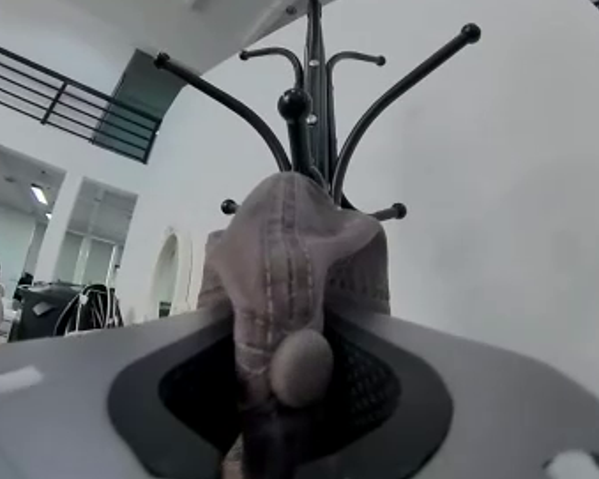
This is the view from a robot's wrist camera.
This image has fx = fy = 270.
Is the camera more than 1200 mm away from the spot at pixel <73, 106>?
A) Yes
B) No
A
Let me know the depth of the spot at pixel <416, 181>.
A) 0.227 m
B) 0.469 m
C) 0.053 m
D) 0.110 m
B
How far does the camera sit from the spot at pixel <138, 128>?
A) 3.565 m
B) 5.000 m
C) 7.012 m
A
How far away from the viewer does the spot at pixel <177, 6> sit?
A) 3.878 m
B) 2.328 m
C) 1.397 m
A
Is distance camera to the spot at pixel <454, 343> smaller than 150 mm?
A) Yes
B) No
A
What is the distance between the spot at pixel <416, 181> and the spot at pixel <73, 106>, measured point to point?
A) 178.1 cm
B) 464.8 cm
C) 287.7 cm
B
